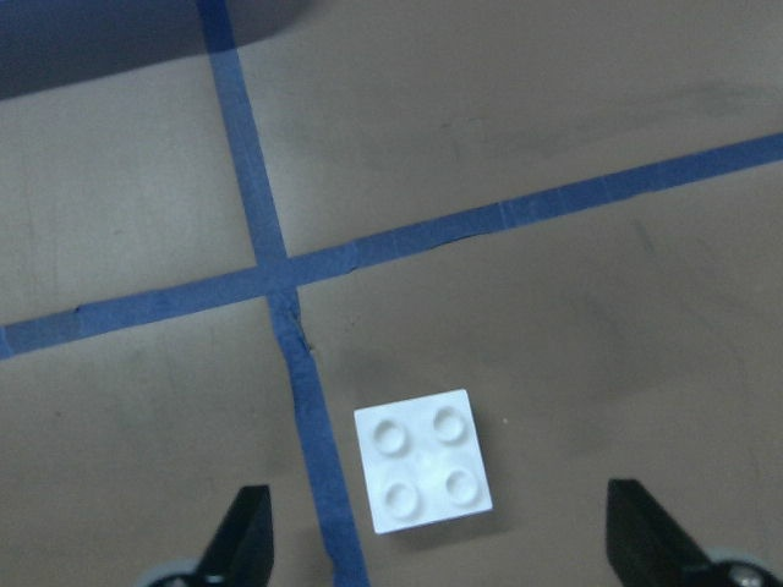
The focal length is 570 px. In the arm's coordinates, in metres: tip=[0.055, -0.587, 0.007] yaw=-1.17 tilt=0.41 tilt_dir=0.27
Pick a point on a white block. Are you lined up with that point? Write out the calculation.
White block: pixel (425, 477)
Spot straight below the gripper: (435, 498)
Error right in the picture ≈ -0.004 m
Error up in the picture ≈ 0.005 m
Picture right, in the arm's axes = (cos(yaw), sin(yaw)) = (cos(-1.17), sin(-1.17)) = (0.390, -0.921)
Picture up, in the arm's axes = (-sin(yaw), cos(yaw)) = (0.921, 0.390)
Move = error right × picture right + error up × picture up = -0.004 × (0.390, -0.921) + 0.005 × (0.921, 0.390) = (0.003, 0.006) m
New position = tip + move = (0.055, -0.587) + (0.003, 0.006) = (0.058, -0.581) m
Length of the move = √(0.003² + 0.006²) = 0.007 m
Lined up (within 0.02 m)? 0.007 < 0.02, so yes
